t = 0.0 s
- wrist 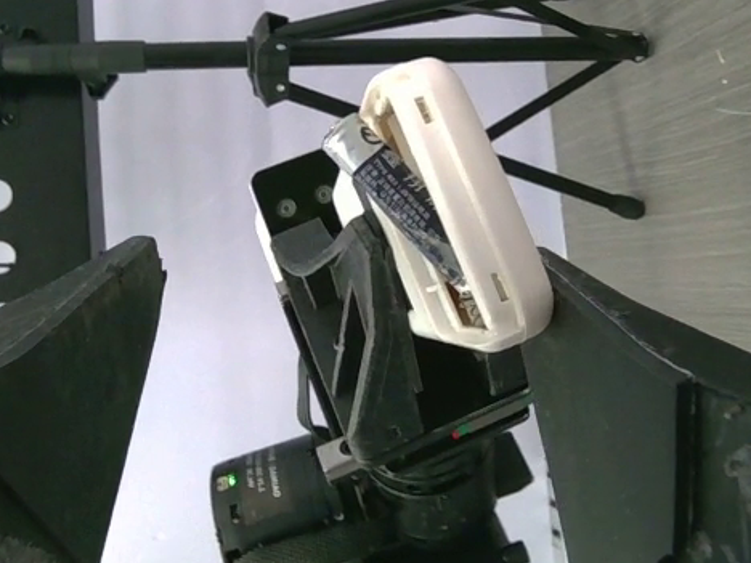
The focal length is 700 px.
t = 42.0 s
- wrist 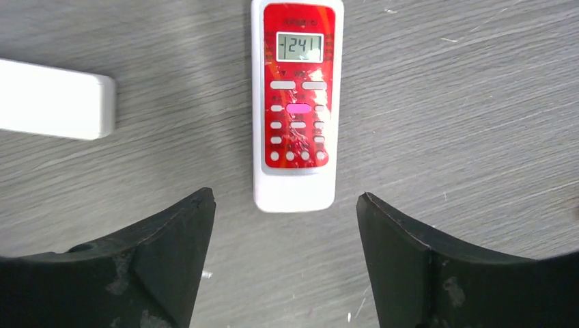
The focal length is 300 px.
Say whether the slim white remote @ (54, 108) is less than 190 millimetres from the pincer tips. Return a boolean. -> True
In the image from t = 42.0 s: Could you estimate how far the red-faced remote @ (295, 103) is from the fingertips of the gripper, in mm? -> Roughly 60 millimetres
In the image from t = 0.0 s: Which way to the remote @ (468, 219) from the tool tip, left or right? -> Right
